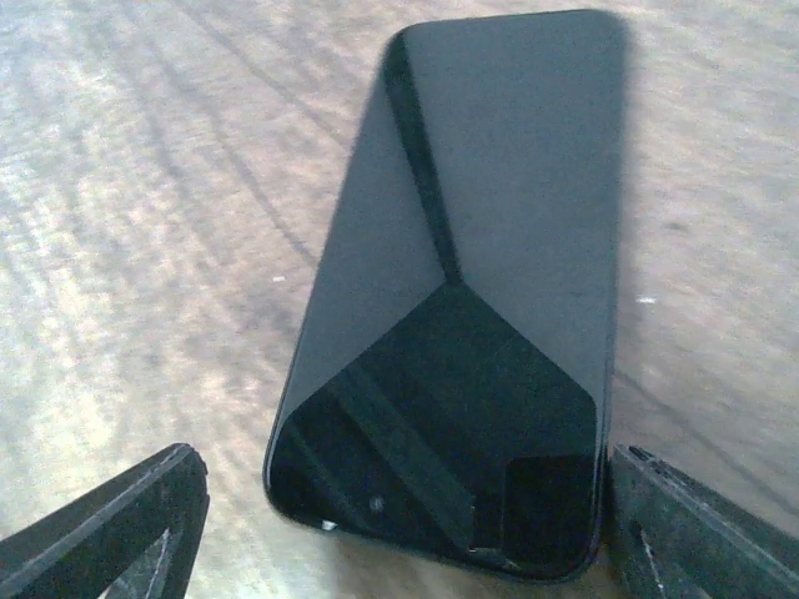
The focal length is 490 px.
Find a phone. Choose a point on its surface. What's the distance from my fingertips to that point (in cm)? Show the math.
Where the fingertips would meet: at (405, 475), depth ≈ 9.5 cm
Phone: at (440, 433), depth ≈ 10.4 cm
Forward = object depth − fingertip depth = 10.4 − 9.5 = 0.9 cm
Right of the fingertips ≈ 0.8 cm
Down from the fingertips ≈ -0.6 cm
Distance = √(forward² + right² + down²) = √(0.9² + 0.8² + (-0.6)²) = 1.3 cm
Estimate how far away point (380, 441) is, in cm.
10.7
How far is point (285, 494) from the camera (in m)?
0.110
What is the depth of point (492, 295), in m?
0.113
